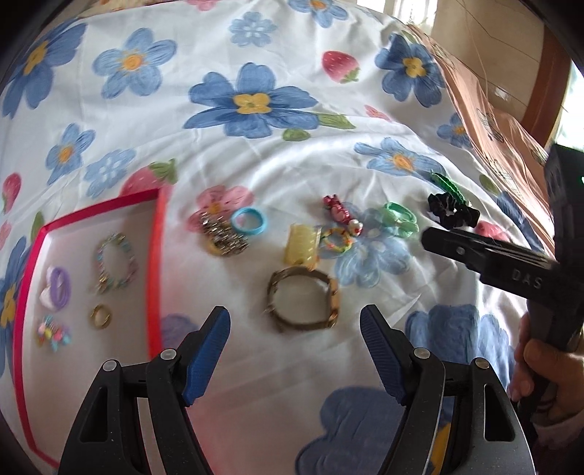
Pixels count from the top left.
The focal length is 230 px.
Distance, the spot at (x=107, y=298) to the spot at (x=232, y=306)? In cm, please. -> 12.6cm
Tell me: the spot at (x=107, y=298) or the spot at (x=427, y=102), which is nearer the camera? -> the spot at (x=107, y=298)
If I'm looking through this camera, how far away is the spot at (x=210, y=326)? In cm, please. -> 9.0cm
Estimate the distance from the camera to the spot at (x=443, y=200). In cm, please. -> 25.7cm
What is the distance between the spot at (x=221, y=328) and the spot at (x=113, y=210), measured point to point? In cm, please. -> 21.7cm
